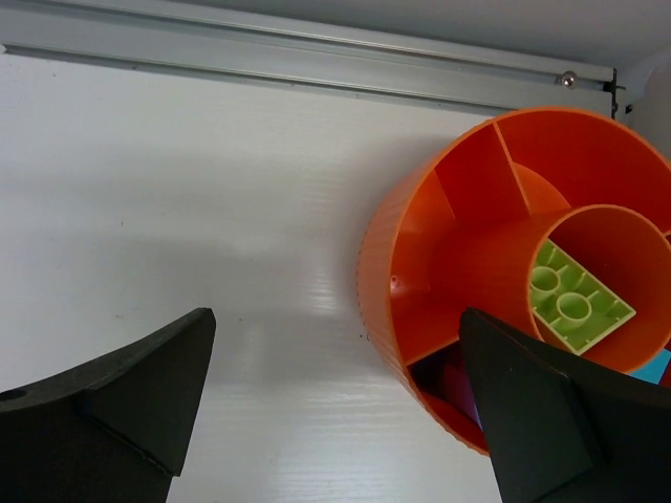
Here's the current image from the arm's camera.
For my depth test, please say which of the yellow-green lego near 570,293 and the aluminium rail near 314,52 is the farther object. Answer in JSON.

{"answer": "aluminium rail"}

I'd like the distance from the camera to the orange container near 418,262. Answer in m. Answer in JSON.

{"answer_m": 0.234}

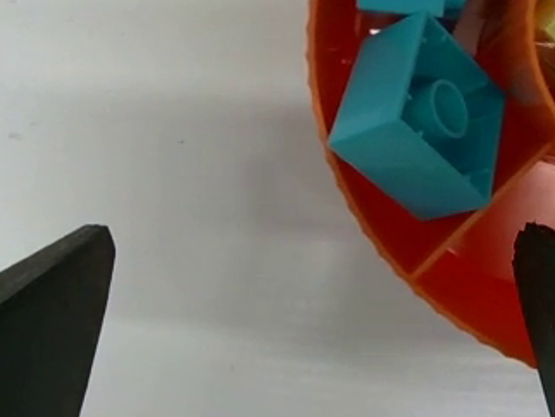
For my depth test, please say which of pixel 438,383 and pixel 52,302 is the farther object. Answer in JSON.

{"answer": "pixel 438,383"}

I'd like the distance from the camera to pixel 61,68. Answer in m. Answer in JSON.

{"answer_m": 0.257}

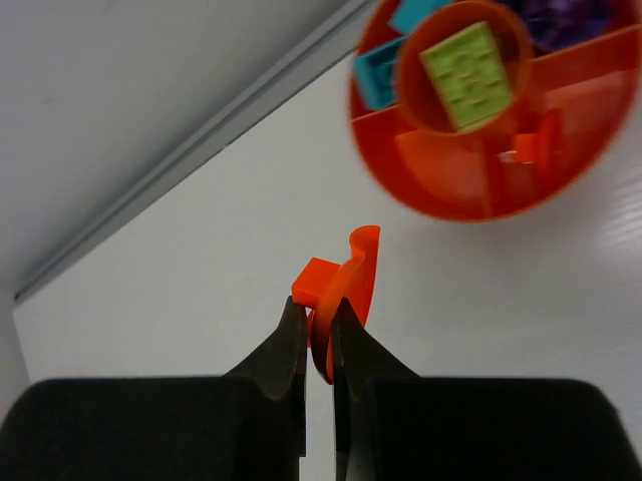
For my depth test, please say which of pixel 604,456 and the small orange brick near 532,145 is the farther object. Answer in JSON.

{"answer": "small orange brick near 532,145"}

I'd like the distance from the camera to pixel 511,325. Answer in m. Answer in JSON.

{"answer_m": 0.296}

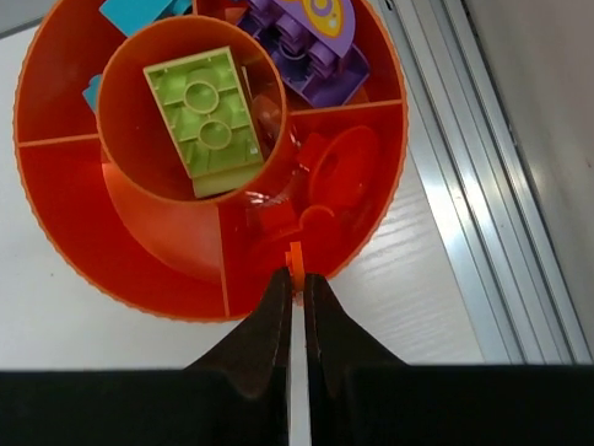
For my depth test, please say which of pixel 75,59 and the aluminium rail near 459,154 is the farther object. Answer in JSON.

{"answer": "aluminium rail near 459,154"}

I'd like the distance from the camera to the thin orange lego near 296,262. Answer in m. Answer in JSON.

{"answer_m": 0.143}

